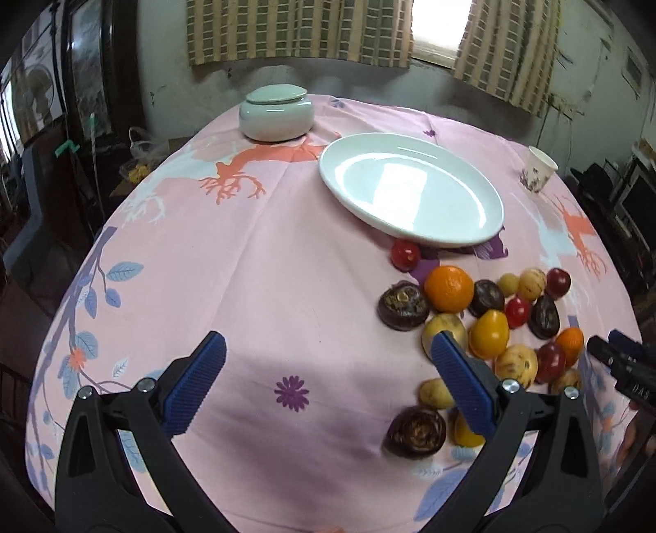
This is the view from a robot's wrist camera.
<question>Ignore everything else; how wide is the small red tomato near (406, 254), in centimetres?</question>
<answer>~2.9 cm</answer>
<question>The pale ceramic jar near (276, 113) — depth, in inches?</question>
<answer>~13.9 in</answer>
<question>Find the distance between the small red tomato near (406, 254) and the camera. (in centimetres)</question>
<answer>~22.8 cm</answer>
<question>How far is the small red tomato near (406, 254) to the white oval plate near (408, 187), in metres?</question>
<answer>~0.137 m</answer>
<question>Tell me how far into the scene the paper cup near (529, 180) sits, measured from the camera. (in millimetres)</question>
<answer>~352 mm</answer>
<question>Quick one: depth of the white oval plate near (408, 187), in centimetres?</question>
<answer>~32.2 cm</answer>
